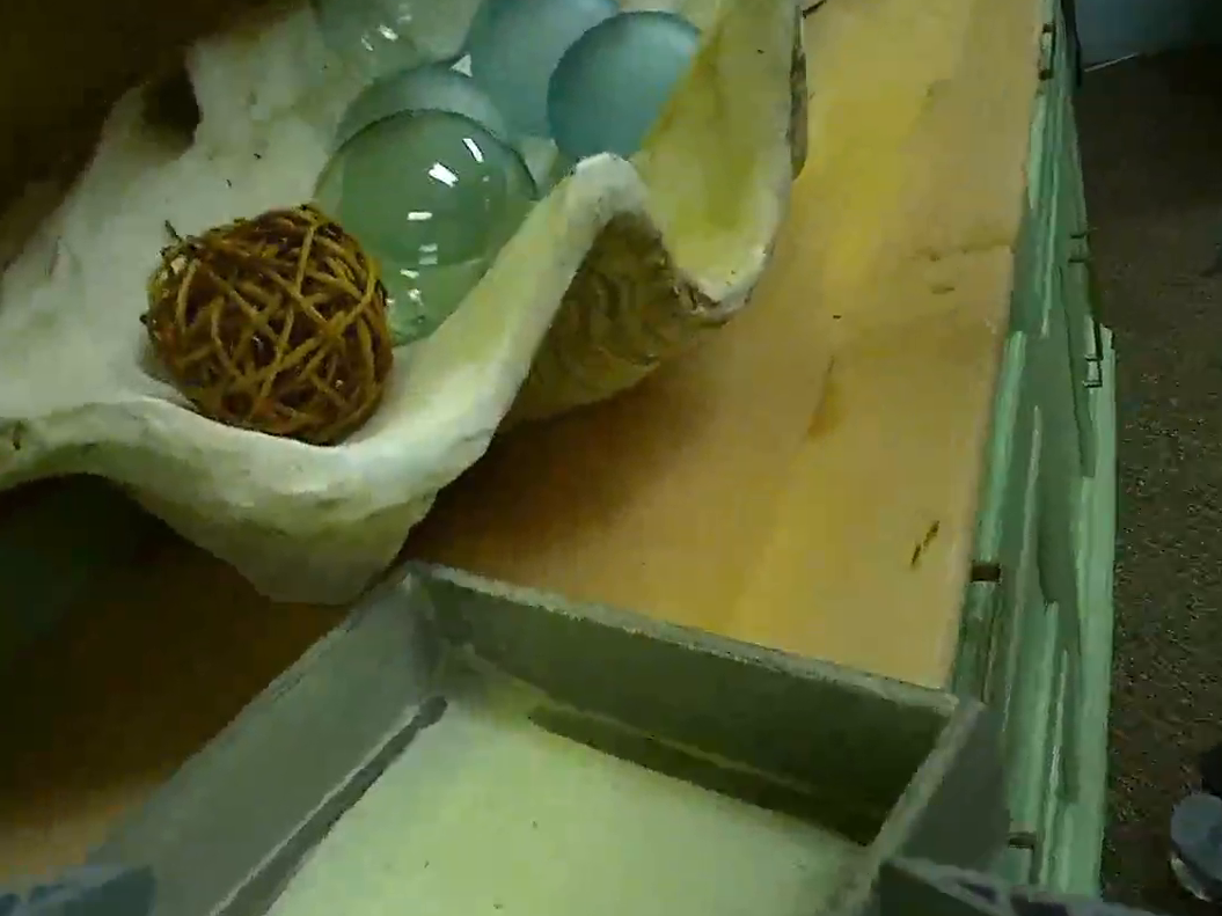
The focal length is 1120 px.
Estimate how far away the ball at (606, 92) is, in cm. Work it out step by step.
Actual size ≈ 7.8 cm
Edge pixels: (566, 157), (657, 12)
Apparent size = √((657 - 566)² + (157 - 12)²) = 171 px
Distance = focal length × actual size / apparent size = 1120 × 7.8 / 171 = 51.1 cm
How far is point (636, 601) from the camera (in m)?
0.41
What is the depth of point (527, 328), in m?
0.34
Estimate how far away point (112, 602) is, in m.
0.56
